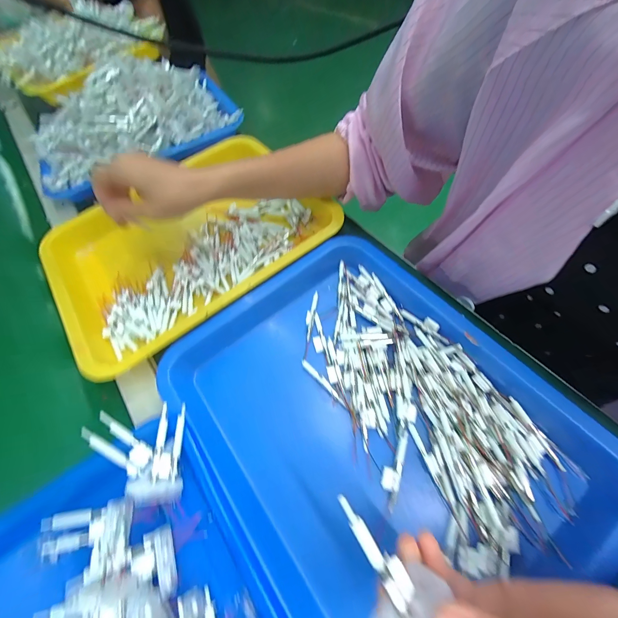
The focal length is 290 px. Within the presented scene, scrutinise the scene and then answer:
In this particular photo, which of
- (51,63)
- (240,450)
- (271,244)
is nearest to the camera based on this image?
(240,450)

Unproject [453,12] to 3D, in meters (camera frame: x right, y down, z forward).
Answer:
(0.093, -0.189, 0.187)

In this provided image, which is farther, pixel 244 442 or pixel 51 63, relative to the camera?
pixel 51 63

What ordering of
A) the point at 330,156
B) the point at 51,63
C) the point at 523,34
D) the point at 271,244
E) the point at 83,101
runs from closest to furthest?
the point at 523,34 < the point at 330,156 < the point at 271,244 < the point at 83,101 < the point at 51,63

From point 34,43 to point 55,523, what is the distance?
30.41 inches

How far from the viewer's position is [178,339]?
0.972 ft

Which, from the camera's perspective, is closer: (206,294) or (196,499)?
(196,499)

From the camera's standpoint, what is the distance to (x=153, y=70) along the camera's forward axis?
1.613 feet

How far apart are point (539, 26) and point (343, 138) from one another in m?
0.198

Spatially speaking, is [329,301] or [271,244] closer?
[329,301]

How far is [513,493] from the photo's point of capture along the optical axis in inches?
8.88

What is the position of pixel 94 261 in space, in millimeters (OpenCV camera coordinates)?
(-288, -64, 394)

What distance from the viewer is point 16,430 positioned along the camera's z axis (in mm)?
750

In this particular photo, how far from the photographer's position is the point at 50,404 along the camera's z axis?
808 mm

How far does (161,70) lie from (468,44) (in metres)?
0.514

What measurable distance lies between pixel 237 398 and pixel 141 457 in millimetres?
95

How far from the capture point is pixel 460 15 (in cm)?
18.1

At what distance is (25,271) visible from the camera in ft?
2.642

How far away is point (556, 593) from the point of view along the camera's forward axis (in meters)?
0.142

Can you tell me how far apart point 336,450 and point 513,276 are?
0.217m

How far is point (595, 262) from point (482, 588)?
20.4cm

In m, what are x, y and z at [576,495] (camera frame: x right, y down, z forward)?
(0.203, 0.142, 0.222)

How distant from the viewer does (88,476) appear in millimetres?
233
